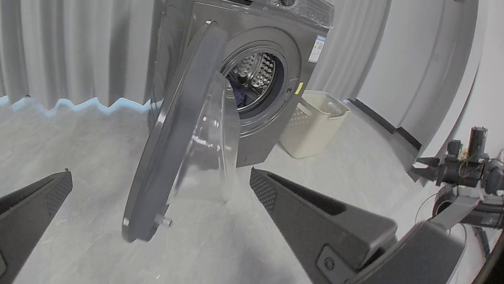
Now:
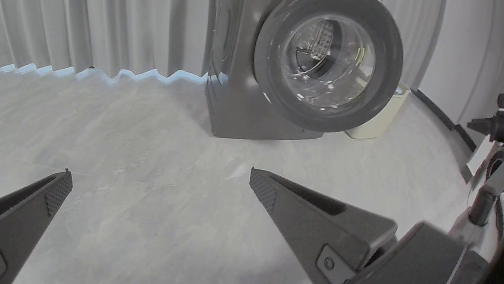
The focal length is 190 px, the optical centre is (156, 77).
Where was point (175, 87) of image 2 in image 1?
[117, 118]
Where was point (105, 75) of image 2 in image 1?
[42, 106]
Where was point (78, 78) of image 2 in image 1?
[13, 109]
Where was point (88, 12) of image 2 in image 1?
[23, 37]
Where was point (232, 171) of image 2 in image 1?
[176, 212]
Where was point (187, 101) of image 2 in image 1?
[129, 134]
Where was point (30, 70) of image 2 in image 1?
out of view
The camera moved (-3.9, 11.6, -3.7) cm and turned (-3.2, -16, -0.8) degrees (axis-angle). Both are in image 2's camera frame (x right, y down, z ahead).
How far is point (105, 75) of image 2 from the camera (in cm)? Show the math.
In image 1: (42, 106)
Lens distortion: too large to triangulate
Depth: about 128.3 cm
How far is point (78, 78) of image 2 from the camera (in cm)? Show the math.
In image 1: (13, 109)
Lens distortion: too large to triangulate
Depth: about 123.9 cm
